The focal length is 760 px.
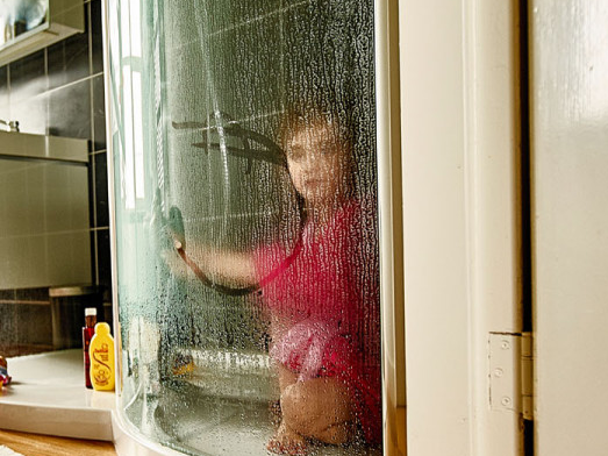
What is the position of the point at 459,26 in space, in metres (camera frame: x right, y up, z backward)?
(0.13, 0.17, -0.68)

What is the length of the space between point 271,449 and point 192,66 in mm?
491

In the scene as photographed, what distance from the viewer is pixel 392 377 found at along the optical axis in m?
0.76

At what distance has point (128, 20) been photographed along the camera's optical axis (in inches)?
42.5

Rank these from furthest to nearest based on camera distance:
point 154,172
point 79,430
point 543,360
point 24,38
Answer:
point 24,38, point 79,430, point 154,172, point 543,360

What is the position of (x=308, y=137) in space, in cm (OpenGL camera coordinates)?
(0, 10, -87)

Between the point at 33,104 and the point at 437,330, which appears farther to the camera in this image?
the point at 33,104

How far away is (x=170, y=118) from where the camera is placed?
3.30 ft

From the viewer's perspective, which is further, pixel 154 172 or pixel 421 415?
pixel 154 172

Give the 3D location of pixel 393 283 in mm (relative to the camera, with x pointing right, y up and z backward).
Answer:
(81, -53, -752)

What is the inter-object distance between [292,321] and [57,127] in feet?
4.21

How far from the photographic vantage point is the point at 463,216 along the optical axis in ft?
2.24

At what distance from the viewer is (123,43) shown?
109 centimetres

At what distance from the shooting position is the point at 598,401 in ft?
2.12

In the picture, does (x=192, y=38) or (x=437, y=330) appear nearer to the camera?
(x=437, y=330)

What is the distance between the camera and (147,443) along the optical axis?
41.1 inches

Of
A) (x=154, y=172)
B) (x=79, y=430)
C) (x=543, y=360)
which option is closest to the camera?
(x=543, y=360)

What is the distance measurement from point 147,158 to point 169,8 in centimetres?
21

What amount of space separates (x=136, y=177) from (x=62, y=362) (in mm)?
910

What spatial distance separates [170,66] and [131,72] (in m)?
0.10

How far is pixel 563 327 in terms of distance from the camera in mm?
654

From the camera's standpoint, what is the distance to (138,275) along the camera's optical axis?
1087 mm

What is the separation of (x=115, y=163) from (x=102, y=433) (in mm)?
496
